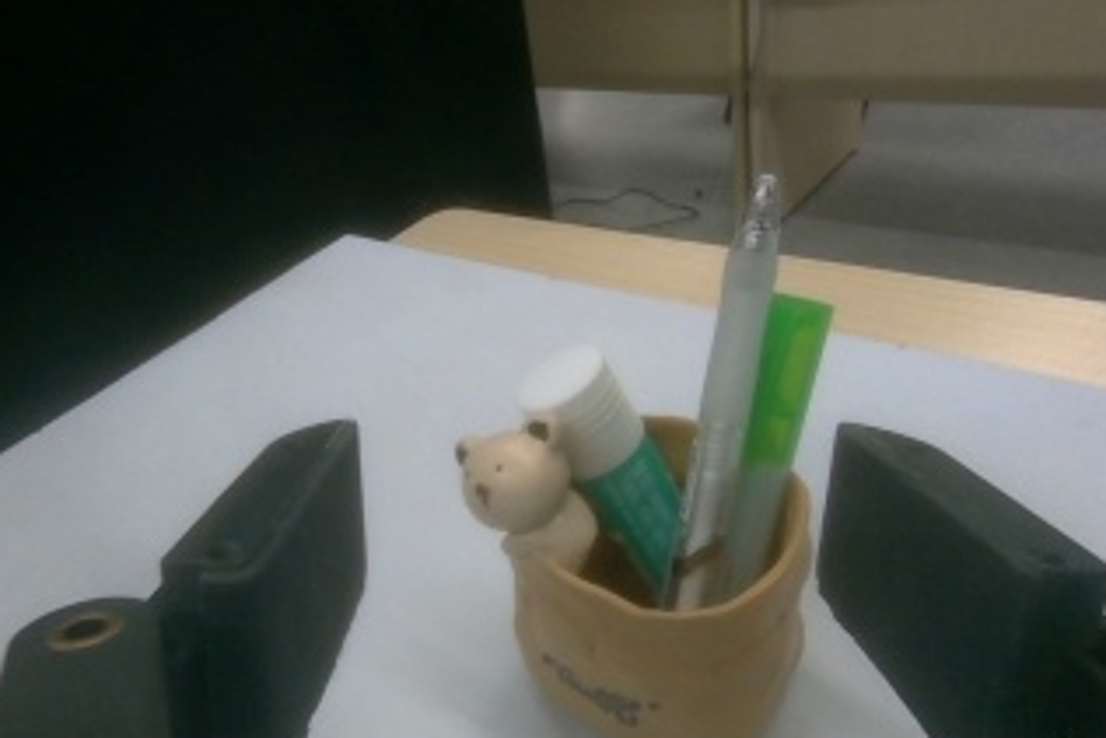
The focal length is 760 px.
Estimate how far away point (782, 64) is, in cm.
146.6
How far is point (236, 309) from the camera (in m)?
0.502
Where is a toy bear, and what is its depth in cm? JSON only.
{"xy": [523, 498], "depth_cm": 18.0}
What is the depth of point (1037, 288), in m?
1.462
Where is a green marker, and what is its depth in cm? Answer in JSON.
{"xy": [796, 334], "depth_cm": 17.6}
